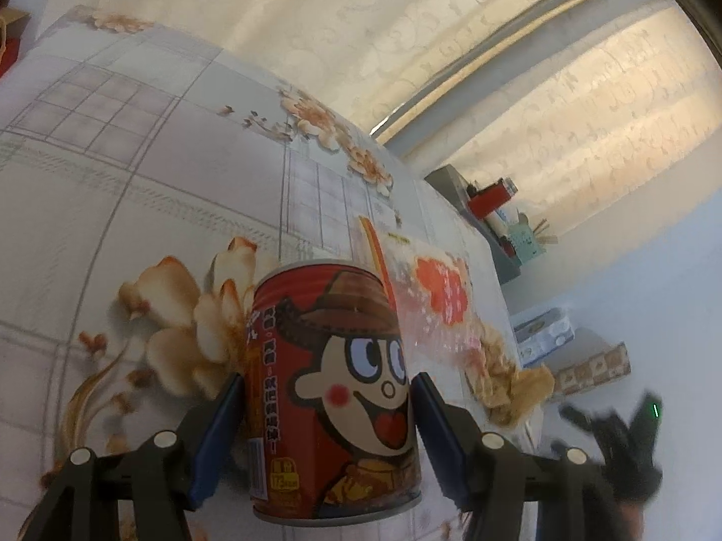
In this image, is the red cartoon-face can narrower than 20 millimeters? Answer in JSON. -> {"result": false}
Estimate how far from the lens the red cartoon-face can is. [millimeters] Answer in JSON. -> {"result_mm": 78}
